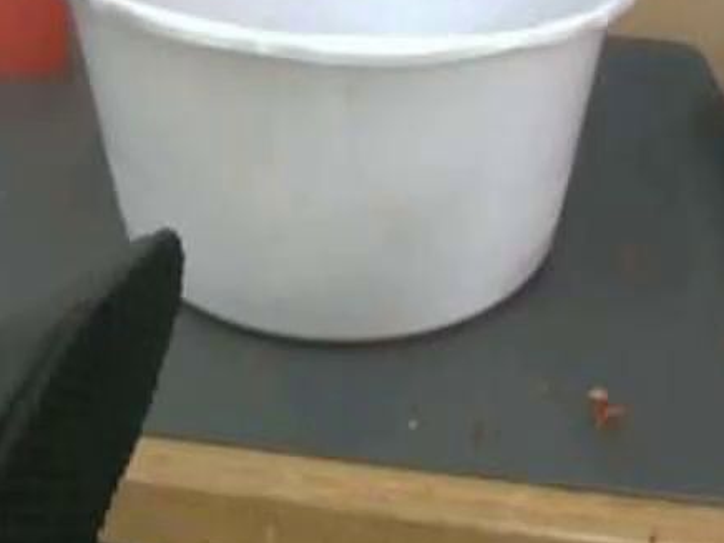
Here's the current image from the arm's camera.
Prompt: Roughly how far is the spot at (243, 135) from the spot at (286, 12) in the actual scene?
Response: around 20 centimeters

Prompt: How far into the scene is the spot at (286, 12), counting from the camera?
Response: around 43 centimeters

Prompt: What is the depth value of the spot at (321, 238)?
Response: around 26 centimeters

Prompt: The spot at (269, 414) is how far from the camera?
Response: around 27 centimeters

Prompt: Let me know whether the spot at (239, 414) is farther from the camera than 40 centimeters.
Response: nope

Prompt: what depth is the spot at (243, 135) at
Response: around 25 centimeters

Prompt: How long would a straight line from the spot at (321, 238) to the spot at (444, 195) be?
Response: around 4 centimeters

